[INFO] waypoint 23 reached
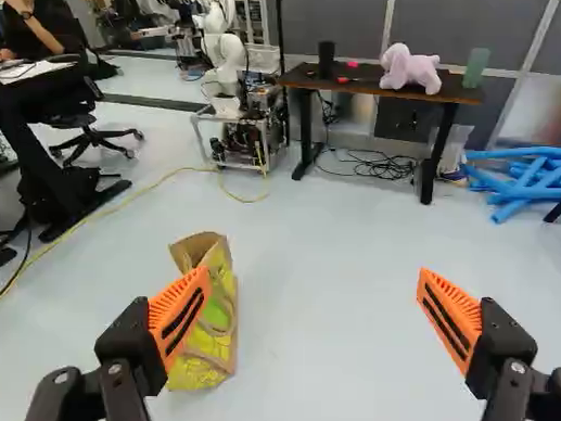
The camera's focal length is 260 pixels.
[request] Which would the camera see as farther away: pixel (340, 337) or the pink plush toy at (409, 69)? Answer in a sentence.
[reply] The pink plush toy at (409, 69) is deeper.
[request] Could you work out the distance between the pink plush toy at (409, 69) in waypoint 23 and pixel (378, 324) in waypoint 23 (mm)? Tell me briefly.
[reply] ~1169 mm
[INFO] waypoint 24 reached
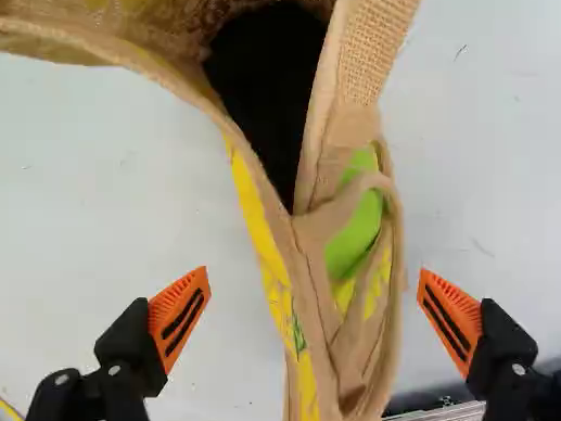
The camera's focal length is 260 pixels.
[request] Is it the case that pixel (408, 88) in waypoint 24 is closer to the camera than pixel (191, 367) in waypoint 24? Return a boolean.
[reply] True
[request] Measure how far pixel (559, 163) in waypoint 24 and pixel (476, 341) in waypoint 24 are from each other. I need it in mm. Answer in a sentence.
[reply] It comes to 414 mm.
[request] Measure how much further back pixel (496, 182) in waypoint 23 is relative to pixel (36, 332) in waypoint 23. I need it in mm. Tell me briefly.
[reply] Close to 349 mm.
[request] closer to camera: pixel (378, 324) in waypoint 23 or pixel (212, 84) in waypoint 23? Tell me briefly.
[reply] Looks like pixel (378, 324) in waypoint 23.
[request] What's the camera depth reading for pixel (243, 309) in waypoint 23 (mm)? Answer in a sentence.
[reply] I'd say 1104 mm.
